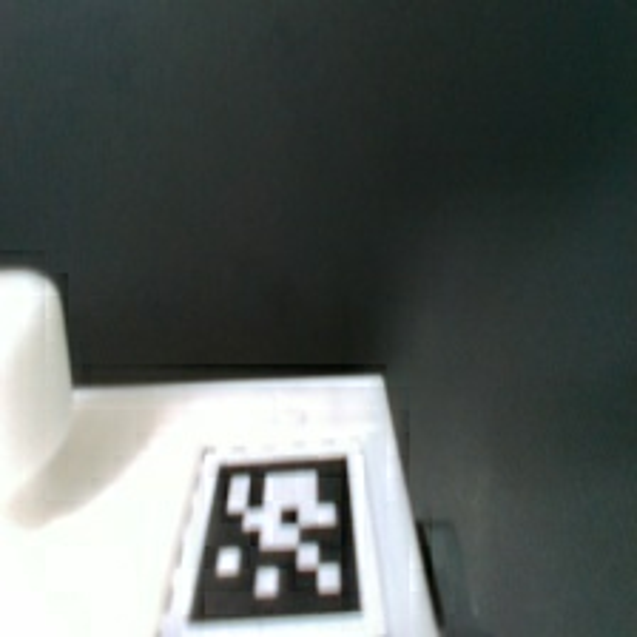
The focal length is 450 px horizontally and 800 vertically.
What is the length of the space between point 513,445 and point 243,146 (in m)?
0.076

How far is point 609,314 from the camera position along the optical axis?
107 millimetres

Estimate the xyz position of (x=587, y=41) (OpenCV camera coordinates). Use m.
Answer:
(0.057, -0.033, 0.097)

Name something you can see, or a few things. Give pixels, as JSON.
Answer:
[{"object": "tray", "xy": [285, 536]}]

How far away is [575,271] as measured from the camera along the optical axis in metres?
0.105

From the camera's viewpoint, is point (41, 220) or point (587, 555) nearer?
point (41, 220)

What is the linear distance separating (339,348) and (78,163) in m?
0.060

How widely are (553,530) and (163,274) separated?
102mm

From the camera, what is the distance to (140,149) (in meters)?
0.095

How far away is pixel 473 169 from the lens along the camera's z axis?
0.100 meters

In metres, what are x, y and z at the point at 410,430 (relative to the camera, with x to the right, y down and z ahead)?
(0.021, 0.016, 0.109)

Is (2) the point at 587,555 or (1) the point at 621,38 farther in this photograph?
(2) the point at 587,555

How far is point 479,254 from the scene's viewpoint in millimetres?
103

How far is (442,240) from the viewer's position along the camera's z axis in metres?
0.102

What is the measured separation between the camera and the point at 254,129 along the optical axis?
0.095 meters

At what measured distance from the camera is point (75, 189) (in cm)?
9.5
